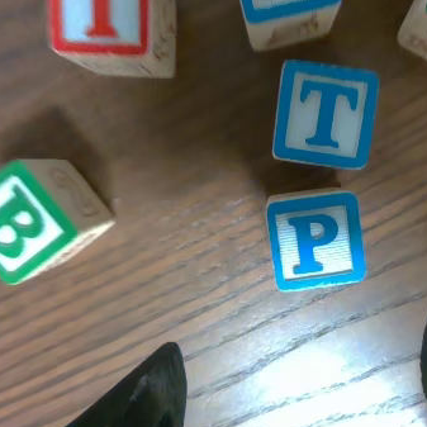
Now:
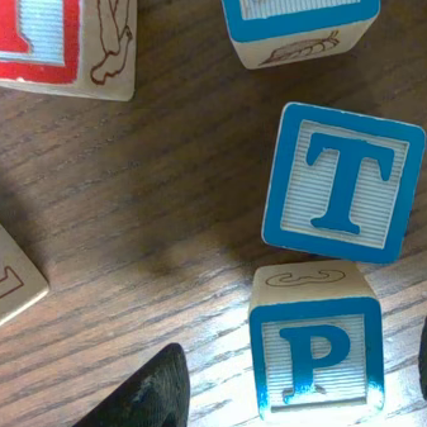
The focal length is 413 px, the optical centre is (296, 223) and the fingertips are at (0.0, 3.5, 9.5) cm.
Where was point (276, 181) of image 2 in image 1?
[281, 114]
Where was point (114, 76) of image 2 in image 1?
[165, 56]
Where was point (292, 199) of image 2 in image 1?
[291, 126]
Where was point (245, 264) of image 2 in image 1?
[260, 194]
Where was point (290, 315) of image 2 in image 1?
[295, 208]
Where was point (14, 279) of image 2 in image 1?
[94, 207]
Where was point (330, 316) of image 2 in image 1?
[322, 207]
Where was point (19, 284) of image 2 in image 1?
[97, 211]
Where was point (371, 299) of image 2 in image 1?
[350, 194]
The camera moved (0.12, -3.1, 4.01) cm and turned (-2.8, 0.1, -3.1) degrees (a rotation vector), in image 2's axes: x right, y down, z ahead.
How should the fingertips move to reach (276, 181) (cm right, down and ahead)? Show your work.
Same point in image 1: (281, 114)
Lens distortion: small
With the camera's turn undone = (281, 114) rotated by (2.8, -0.1, 3.1) degrees = (287, 91)
Parallax in y = 91 - 181 = -90 px
Pixels from centre = 91 - 223 = -132 px
Depth = (focal length * move down - pixels from centre * move ahead) / parallax = (413 * (-3.1) - (-132) * 4.01) / (-90) = (-1280.3 - (-529.32)) / (-90) = -750.98 / (-90) = 8.3 cm
Right of the camera = (x - centre x) * depth / focal length = (276 - 296) * 8.3 / 413 = -0.4 cm
Down from the camera = (y - centre y) * depth / focal length = (181 - 223) * 8.3 / 413 = -0.8 cm
From the fingertips = (right, down, depth) - fingertips = (-0.4, -0.8, 8.3) - (0.0, 3.5, 9.5) = (-0.4, -4.3, -1.2) cm
If I closed now, would that point be between the fingertips? no
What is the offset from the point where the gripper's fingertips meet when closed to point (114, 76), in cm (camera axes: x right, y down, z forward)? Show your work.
Same point in image 1: (165, 56)
Lens distortion: small
With the camera's turn undone = (165, 56) rotated by (2.8, -0.1, 3.1) degrees = (171, 25)
Parallax in x = 171 - 114 = 57 px
Pixels from centre = 171 - 296 = -125 px
Depth = (focal length * move right - pixels from centre * move ahead) / parallax = (413 * 0.12 - (-125) * 4.01) / 57 = (49.56 - (-501.25)) / 57 = 550.81 / 57 = 9.7 cm
Right of the camera = (x - centre x) * depth / focal length = (114 - 296) * 9.7 / 413 = -4.3 cm
Down from the camera = (y - centre y) * depth / focal length = (76 - 223) * 9.7 / 413 = -3.5 cm
From the fingertips = (right, down, depth) - fingertips = (-4.3, -3.5, 9.7) - (0.0, 3.5, 9.5) = (-4.3, -7.0, 0.2) cm
If I closed now, would that point be between the fingertips? no
